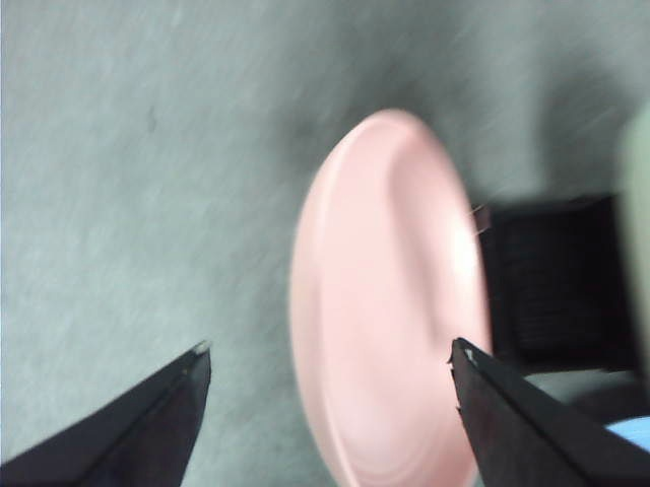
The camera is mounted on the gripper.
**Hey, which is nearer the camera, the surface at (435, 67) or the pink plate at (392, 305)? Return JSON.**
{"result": "pink plate at (392, 305)"}

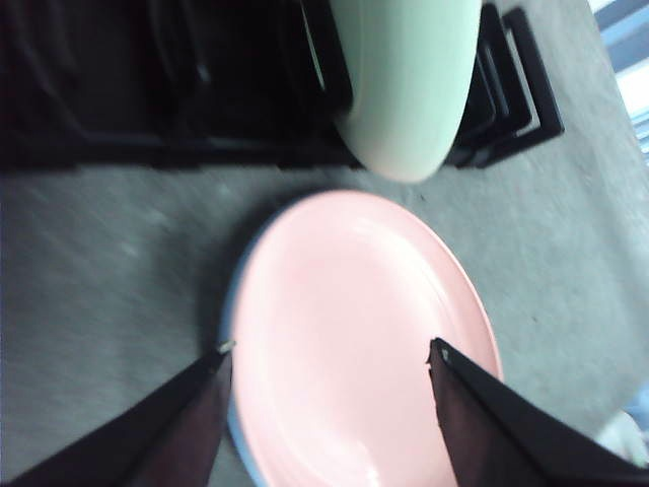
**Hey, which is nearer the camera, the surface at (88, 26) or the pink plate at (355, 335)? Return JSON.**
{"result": "surface at (88, 26)"}

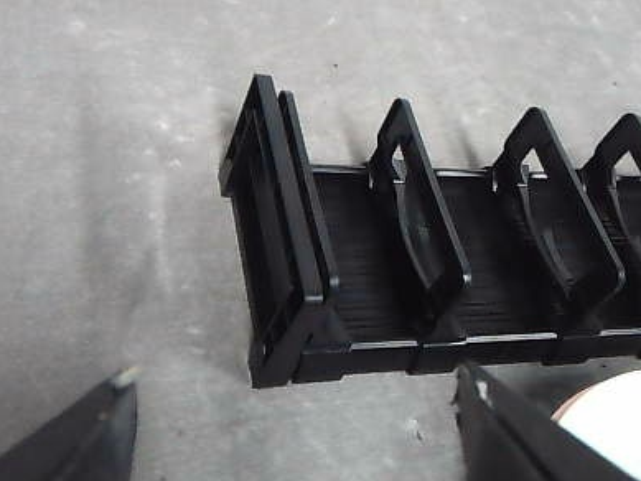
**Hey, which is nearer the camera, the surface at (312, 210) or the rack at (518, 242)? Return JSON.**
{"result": "surface at (312, 210)"}

